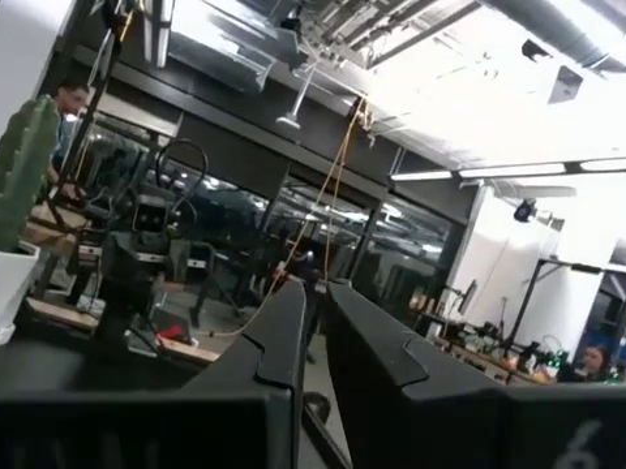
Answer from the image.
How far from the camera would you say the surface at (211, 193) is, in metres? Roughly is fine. 4.41 m
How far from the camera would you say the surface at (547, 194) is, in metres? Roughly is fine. 4.74 m
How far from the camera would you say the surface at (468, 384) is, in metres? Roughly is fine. 0.06 m
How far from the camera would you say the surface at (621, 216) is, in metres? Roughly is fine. 4.18 m
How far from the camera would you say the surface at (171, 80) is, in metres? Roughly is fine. 4.27 m
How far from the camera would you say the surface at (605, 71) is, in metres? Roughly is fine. 2.75 m
